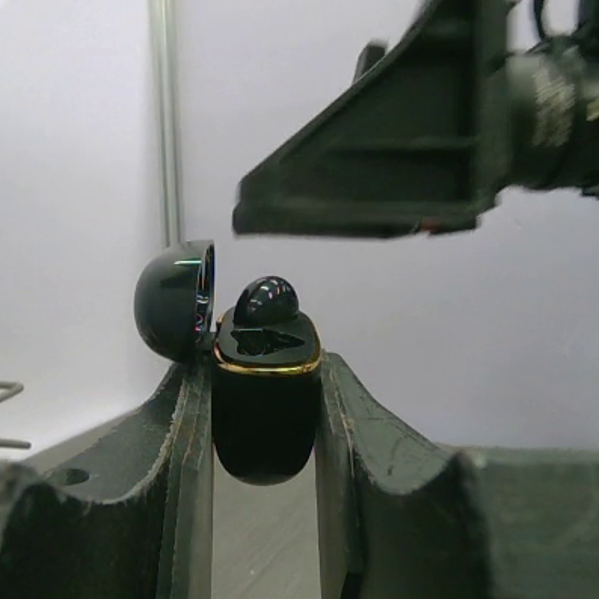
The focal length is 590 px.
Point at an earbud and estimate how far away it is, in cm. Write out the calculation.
Location: (267, 304)
Edge pixels: (266, 276), (266, 325)
Span in pixels = 325 - 276 = 49 px
True span ≈ 1.2 cm
Distance = focal length * true span / span in pixels = 590 * 1.2 / 49 = 14.4 cm
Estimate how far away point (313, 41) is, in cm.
88.5
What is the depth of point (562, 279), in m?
0.758
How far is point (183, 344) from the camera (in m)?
0.125
